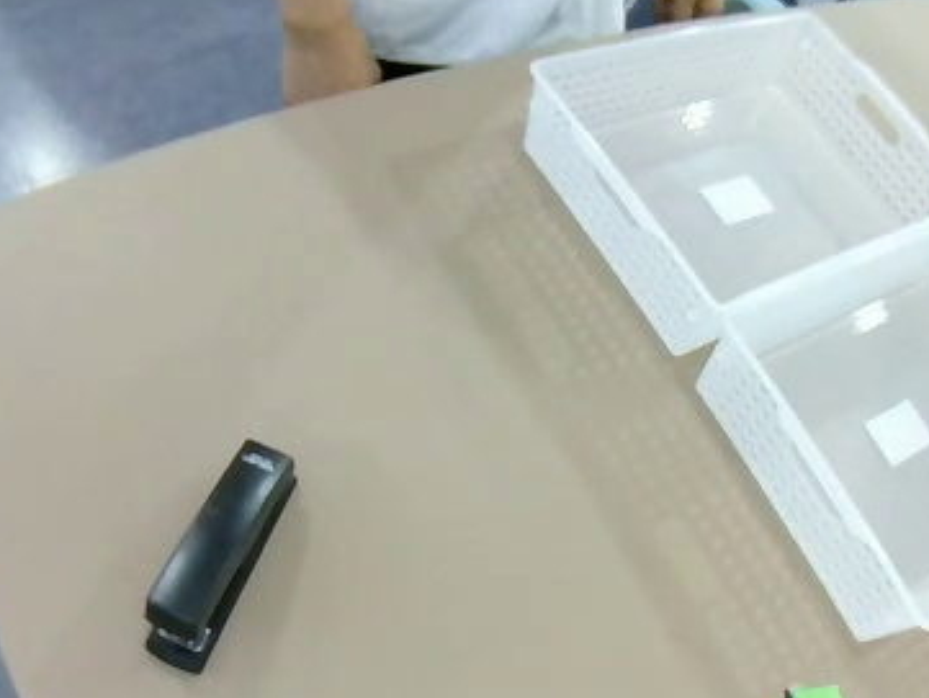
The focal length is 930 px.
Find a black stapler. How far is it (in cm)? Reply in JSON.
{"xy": [196, 591], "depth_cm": 42.0}
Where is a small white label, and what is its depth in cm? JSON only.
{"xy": [899, 428], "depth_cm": 59.3}
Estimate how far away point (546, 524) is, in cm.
52.4
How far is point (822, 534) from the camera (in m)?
0.51
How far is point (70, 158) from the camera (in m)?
1.70
